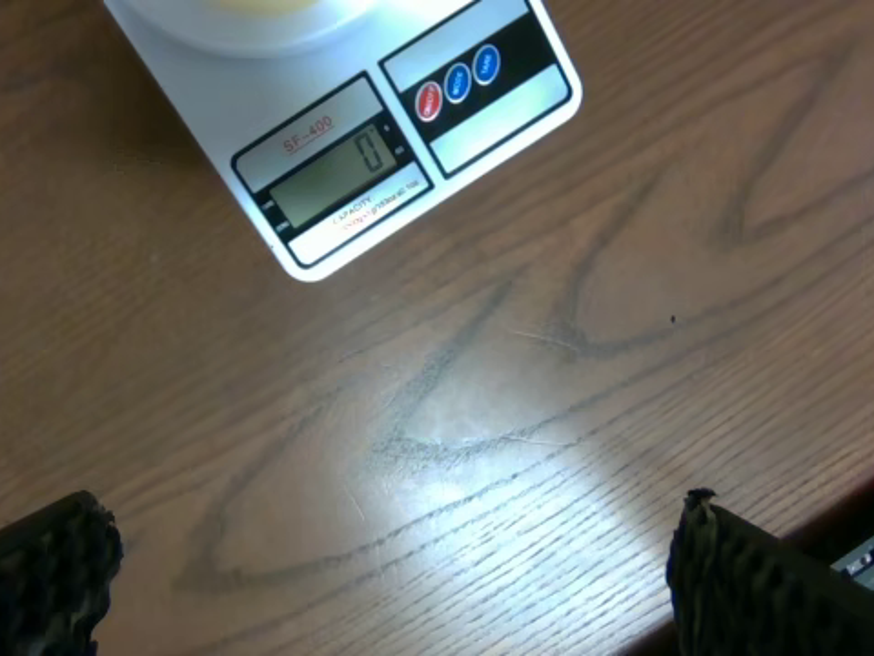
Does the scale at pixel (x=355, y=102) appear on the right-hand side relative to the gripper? no
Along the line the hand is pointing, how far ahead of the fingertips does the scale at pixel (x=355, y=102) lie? That'd be 188 mm.
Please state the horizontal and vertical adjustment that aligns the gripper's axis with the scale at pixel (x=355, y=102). Move 18 mm to the left and 48 mm up.
